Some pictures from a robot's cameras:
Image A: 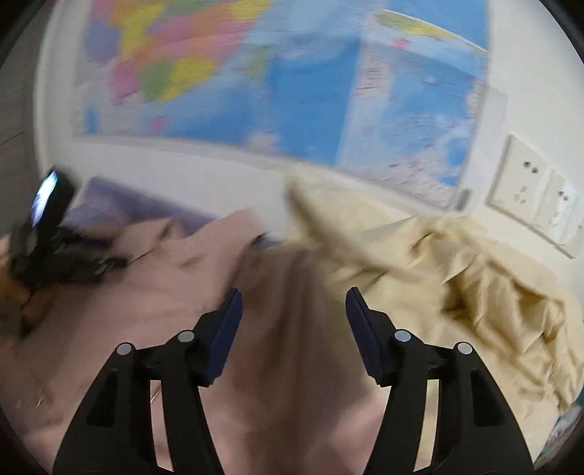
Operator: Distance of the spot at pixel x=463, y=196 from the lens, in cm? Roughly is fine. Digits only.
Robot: 20
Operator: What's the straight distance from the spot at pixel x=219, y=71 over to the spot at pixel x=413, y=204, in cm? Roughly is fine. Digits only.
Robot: 29
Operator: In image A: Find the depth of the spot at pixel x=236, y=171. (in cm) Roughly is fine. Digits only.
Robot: 29
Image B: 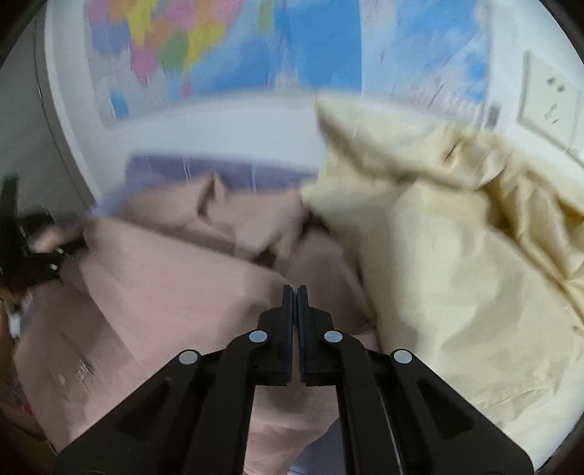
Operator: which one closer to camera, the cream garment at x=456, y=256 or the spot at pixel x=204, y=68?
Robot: cream garment at x=456, y=256
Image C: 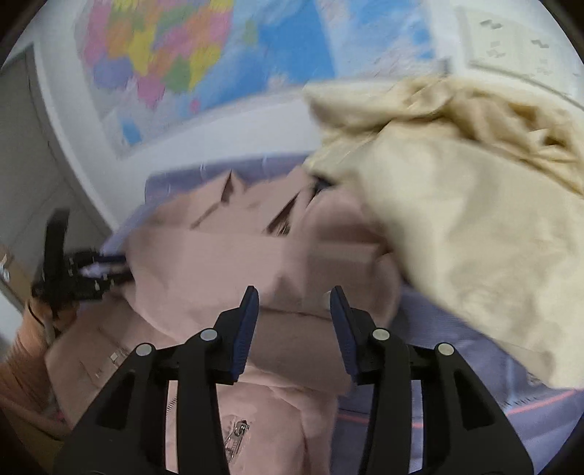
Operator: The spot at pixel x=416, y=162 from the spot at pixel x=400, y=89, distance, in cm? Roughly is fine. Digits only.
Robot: 9
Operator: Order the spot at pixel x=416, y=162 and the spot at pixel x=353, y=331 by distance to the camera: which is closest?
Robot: spot at pixel x=353, y=331
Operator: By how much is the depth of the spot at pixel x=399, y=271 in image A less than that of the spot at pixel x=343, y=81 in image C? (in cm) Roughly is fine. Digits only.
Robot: 7
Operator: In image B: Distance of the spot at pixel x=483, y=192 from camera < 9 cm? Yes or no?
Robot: No.
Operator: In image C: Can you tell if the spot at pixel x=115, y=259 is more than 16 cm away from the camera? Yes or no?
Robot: Yes.
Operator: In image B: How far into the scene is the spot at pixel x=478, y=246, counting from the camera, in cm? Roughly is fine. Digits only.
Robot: 12
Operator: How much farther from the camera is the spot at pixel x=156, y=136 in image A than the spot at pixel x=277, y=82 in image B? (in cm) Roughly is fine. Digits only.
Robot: 7
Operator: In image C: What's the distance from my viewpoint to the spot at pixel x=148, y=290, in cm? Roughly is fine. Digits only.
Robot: 27
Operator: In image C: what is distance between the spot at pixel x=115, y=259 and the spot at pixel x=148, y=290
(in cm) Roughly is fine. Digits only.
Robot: 13
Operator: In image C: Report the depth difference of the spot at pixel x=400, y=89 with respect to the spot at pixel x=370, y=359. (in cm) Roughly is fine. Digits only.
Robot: 10
